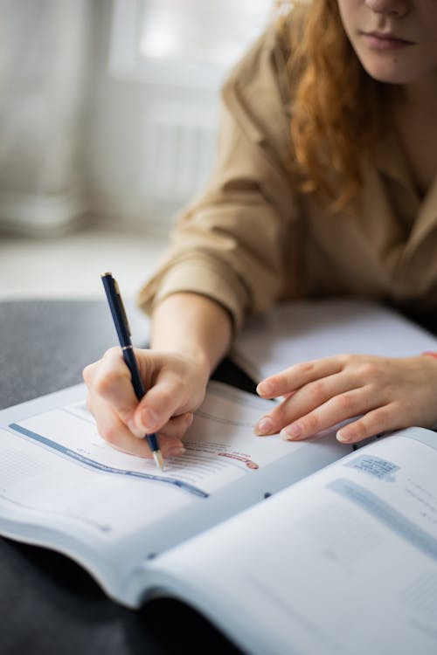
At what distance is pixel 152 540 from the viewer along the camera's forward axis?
48 cm

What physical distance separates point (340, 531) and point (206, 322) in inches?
14.9

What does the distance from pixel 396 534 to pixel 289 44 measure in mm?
765

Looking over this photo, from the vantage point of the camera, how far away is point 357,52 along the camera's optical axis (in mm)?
886

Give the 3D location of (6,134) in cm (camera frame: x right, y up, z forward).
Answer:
(-73, 66, 266)

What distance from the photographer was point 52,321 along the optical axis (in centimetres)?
89

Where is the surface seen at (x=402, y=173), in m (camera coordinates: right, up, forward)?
(0.25, 0.21, 1.04)

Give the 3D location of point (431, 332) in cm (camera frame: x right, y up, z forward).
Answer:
(29, -1, 105)

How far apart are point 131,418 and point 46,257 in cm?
218

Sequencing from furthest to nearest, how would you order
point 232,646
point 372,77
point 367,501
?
point 372,77 > point 367,501 > point 232,646

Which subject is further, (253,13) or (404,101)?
(253,13)

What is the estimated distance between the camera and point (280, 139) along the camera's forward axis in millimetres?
1038

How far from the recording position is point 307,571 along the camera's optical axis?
0.45m

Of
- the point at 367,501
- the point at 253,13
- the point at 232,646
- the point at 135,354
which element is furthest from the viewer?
the point at 253,13

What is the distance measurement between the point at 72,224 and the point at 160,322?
7.30 ft

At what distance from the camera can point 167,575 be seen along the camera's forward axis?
1.41ft

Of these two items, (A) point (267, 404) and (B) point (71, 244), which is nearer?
(A) point (267, 404)

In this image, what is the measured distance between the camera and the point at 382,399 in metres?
0.69

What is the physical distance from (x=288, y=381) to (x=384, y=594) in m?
0.27

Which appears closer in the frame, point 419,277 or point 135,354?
point 135,354

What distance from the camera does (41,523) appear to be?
1.63 ft

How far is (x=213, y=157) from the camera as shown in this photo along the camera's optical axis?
2900 mm

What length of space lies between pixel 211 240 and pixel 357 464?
1.51 ft
